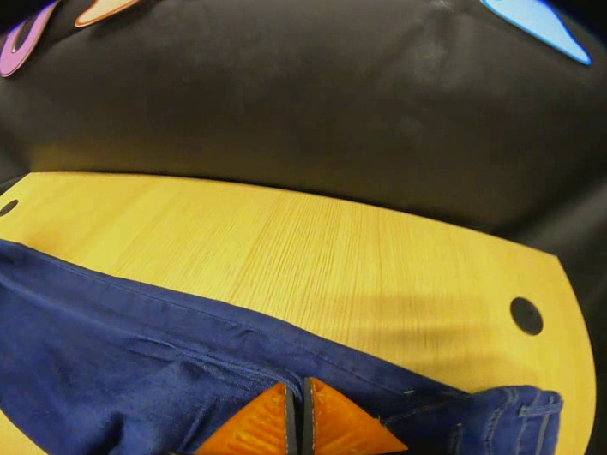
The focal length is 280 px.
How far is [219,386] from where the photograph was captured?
0.145m

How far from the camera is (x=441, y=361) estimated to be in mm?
187

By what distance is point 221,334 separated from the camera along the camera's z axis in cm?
18.0

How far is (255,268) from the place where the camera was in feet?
0.841

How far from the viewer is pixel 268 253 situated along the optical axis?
0.274 metres

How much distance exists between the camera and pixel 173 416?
0.119 m

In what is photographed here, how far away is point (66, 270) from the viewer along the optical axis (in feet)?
0.694

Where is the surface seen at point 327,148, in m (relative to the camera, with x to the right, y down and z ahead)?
(0.028, -0.106, 0.310)

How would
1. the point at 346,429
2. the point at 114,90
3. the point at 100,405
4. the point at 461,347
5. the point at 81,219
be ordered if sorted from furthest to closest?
the point at 81,219, the point at 114,90, the point at 461,347, the point at 100,405, the point at 346,429

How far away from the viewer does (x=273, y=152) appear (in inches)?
12.69

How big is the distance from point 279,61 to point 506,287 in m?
0.387

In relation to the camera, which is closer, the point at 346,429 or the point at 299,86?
the point at 346,429

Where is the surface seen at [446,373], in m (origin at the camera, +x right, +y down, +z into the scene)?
(0.124, 0.134, 0.178)

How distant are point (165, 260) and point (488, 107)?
40.8 centimetres

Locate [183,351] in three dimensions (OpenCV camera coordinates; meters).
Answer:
(-0.086, 0.097, 0.163)

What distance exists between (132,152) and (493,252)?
53.1 cm

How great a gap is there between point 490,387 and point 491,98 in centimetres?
34.2

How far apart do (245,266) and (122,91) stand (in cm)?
31.3

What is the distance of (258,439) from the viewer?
0.071 metres

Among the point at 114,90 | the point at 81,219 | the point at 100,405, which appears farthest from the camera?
the point at 81,219

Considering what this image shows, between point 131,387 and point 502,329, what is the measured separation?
34.4 centimetres

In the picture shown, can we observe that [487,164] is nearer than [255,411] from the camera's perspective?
No

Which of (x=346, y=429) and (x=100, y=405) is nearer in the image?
(x=346, y=429)
